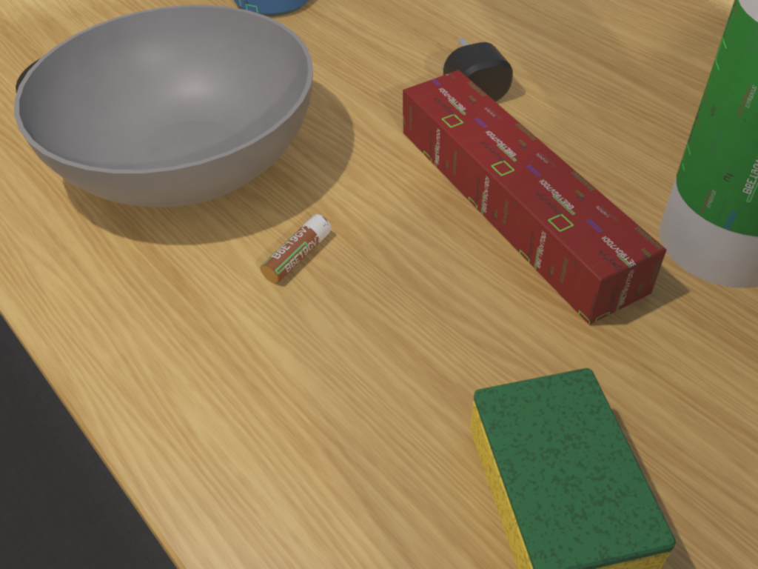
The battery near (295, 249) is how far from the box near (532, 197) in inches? 5.5 inches
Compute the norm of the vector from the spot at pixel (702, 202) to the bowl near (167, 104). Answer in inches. 14.4 inches
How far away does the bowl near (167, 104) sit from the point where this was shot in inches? 21.8 inches
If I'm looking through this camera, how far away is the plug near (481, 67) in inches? 20.8 inches
